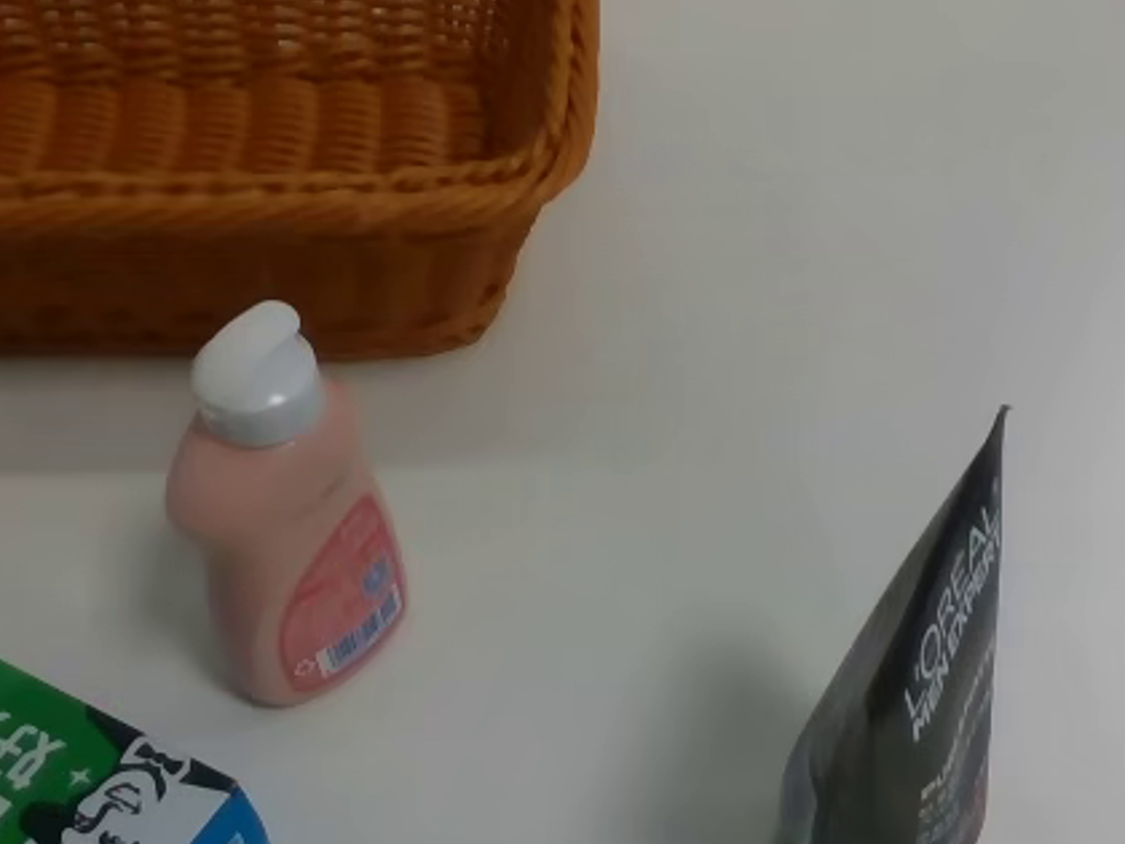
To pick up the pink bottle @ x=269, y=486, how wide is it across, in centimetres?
Looks like 4.8 centimetres.
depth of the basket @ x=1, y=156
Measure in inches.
The camera is 22.1 inches from the basket @ x=1, y=156.
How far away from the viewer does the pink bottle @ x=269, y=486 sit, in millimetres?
Roughly 376 millimetres.
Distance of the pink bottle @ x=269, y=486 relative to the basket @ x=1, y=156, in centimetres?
Best guess: 26.0 centimetres.
